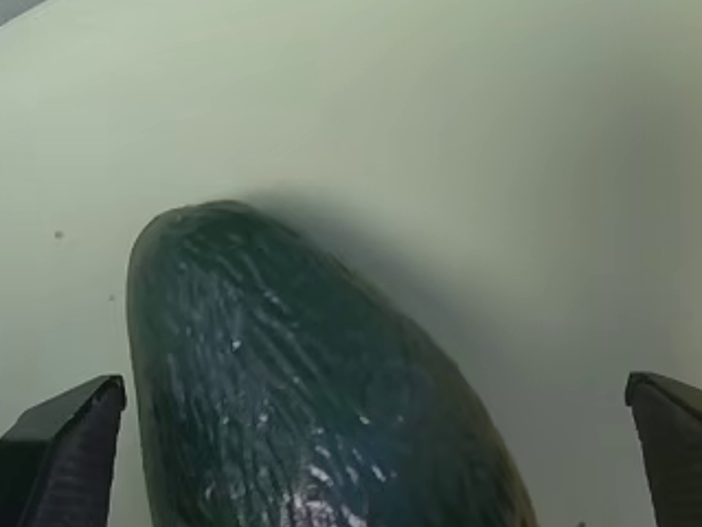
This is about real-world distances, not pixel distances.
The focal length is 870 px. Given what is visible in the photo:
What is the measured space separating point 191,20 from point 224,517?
9.0cm

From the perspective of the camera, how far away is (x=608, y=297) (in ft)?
0.601

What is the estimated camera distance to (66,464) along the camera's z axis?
0.097 metres

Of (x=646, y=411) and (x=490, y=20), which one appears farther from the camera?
(x=490, y=20)

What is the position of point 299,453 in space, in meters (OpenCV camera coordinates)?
(-0.007, 0.026, 0.116)

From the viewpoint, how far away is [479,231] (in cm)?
17.5

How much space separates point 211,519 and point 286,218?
0.207 ft

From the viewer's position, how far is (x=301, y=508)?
115 millimetres

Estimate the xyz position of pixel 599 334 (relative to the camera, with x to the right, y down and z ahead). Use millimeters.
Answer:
(52, 15, 182)

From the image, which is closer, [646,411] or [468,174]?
[646,411]

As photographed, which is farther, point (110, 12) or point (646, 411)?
point (110, 12)

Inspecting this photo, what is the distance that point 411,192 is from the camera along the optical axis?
0.560 ft

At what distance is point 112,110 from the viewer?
154 mm

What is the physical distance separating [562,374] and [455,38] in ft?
0.232

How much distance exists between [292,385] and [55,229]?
5.9 cm

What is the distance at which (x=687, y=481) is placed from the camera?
10.4 cm

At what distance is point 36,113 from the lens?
0.492 feet

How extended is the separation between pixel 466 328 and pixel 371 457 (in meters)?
0.063

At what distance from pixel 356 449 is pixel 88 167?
0.073 meters

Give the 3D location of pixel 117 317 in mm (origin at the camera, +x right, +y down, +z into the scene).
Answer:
(-42, 10, 155)

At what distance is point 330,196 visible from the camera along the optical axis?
166 millimetres
